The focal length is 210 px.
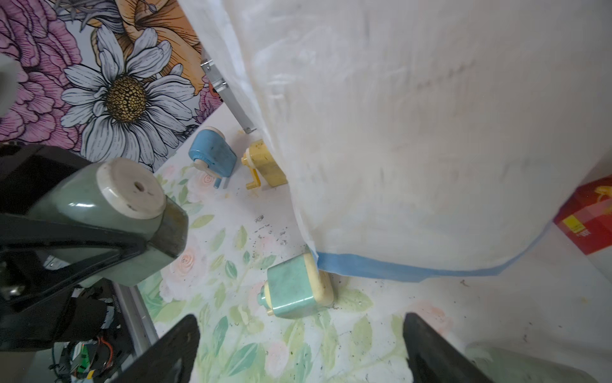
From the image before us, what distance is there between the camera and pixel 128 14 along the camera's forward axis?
17.64 inches

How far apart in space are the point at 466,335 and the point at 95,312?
55.6 cm

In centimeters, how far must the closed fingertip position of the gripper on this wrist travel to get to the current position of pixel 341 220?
7.4

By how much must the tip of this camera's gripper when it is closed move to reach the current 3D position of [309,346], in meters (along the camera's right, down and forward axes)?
(0.011, 0.126, 0.183)

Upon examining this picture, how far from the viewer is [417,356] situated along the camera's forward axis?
8.4 cm

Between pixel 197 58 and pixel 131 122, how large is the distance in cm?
22.8

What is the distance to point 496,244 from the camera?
130 mm

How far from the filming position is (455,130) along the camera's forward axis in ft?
0.281

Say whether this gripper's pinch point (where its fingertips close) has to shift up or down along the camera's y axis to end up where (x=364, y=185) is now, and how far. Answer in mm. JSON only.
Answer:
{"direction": "up", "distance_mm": 58}

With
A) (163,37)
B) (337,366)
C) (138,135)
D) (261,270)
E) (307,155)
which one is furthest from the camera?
(138,135)

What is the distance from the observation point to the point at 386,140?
3.77 inches

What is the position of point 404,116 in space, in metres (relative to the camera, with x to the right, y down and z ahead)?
(0.042, -0.031, 0.086)

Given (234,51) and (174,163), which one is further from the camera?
(174,163)

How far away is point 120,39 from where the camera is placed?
0.455 metres

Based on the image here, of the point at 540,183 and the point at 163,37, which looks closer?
the point at 540,183

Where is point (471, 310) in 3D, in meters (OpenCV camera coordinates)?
(0.192, 0.115, 0.240)

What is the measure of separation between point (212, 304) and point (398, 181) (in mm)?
350

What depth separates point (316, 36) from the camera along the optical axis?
0.073 m

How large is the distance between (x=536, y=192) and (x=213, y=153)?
430 mm

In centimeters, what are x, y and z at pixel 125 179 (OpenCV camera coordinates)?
(-12.6, -1.4, 15.5)

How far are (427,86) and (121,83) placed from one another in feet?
2.109

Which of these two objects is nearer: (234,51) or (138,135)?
(234,51)

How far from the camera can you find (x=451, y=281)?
0.258 m

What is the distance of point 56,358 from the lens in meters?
0.385

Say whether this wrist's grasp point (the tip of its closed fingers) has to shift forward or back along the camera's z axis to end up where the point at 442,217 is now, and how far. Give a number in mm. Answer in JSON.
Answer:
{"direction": "forward", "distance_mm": 30}

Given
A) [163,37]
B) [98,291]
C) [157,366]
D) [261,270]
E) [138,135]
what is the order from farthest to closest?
[138,135] → [163,37] → [98,291] → [261,270] → [157,366]

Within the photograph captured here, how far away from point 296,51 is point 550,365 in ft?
0.841
